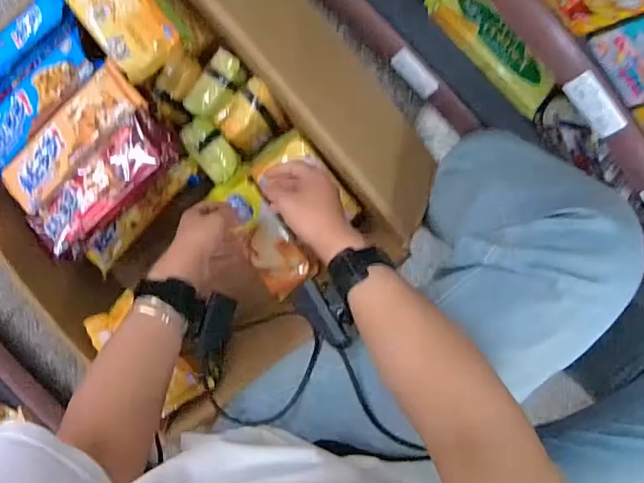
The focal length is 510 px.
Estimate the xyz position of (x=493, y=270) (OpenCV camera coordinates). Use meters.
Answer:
(0.142, 0.027, 0.404)

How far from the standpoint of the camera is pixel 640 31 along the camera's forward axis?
14.26 inches

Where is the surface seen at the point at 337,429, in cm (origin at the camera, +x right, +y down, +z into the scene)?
(1.6, 17.8, 45.4)

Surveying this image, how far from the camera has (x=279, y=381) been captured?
1.630 feet

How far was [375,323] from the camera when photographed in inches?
15.83

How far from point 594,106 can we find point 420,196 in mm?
257

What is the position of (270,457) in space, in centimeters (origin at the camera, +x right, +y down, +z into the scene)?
(-3.4, 15.2, 33.0)

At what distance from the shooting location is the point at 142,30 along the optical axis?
0.547m

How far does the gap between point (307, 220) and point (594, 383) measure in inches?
18.25

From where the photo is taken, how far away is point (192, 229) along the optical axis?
523 millimetres

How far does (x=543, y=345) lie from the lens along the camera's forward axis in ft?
1.278

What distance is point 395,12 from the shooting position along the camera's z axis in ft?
2.253

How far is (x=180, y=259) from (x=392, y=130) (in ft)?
1.053

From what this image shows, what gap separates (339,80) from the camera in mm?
577

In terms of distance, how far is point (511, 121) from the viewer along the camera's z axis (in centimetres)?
72.4
